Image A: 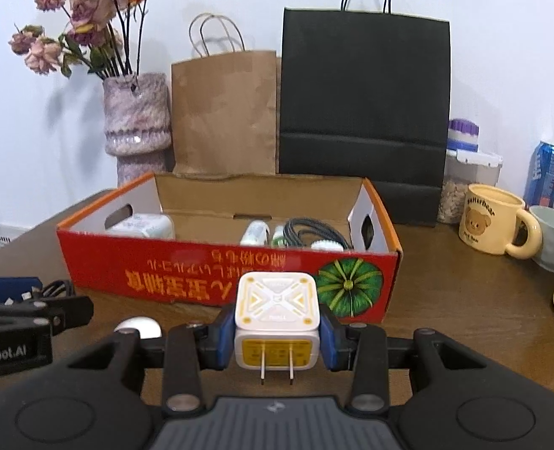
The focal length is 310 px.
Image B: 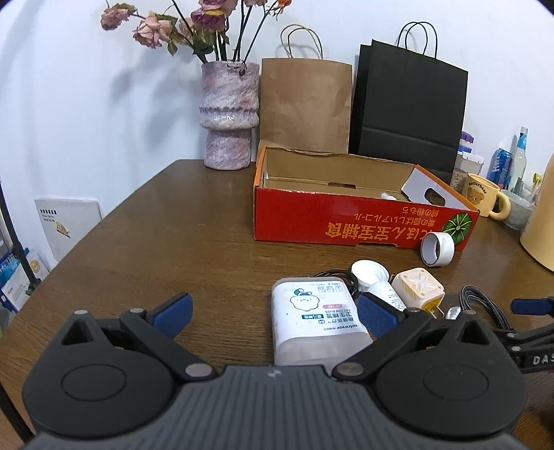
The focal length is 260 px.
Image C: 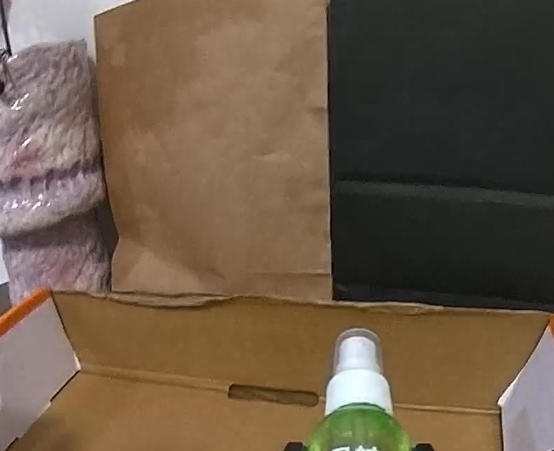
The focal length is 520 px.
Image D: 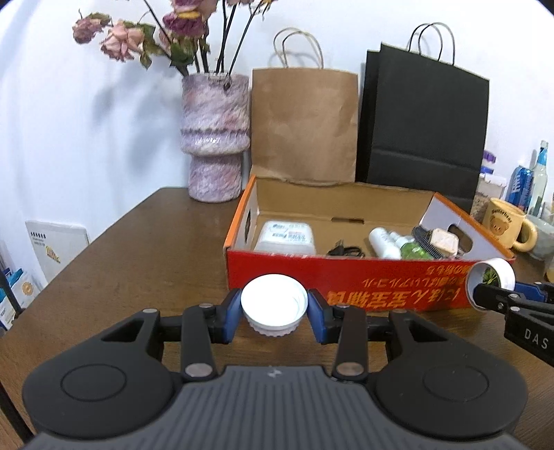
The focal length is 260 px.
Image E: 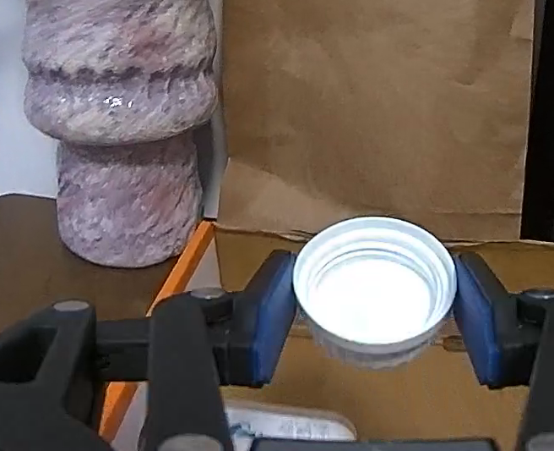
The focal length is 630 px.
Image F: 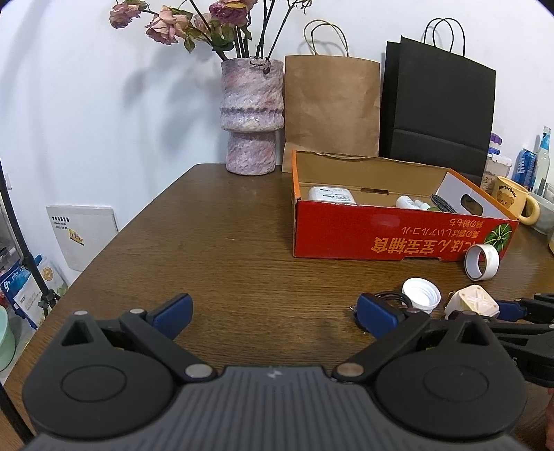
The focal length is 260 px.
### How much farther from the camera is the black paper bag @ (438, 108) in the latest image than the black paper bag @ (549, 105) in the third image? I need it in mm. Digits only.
166

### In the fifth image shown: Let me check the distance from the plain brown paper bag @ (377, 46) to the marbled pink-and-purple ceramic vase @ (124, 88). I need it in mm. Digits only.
158

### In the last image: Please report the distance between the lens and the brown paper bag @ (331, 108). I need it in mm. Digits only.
487

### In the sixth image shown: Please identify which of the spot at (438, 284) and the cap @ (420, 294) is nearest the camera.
cap @ (420, 294)

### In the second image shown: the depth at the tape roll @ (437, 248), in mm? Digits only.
277

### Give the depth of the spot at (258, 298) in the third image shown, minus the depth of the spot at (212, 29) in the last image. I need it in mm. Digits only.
-78

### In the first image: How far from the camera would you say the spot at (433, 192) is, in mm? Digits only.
439

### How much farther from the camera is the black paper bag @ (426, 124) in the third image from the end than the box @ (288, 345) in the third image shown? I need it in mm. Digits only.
83

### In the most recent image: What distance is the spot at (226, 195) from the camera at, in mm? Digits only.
442

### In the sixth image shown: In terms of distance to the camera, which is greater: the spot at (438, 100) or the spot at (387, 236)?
spot at (438, 100)

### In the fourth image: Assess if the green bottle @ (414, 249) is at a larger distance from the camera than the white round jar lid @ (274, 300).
yes

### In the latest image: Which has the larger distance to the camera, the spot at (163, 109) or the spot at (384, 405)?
spot at (163, 109)

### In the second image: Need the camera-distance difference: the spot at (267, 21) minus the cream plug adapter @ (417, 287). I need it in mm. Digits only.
258

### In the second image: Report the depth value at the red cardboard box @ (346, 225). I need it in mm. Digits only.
308

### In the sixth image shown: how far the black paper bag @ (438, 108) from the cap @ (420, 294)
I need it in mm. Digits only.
418

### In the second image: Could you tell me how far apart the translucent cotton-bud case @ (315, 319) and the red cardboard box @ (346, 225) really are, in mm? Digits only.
167

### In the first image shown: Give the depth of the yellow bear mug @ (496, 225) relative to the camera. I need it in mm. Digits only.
356

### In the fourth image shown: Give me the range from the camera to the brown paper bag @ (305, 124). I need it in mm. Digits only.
453

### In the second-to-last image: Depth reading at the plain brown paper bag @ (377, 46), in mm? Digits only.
375

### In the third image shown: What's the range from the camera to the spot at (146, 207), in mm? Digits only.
423

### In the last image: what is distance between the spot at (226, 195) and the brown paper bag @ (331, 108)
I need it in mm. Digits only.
281

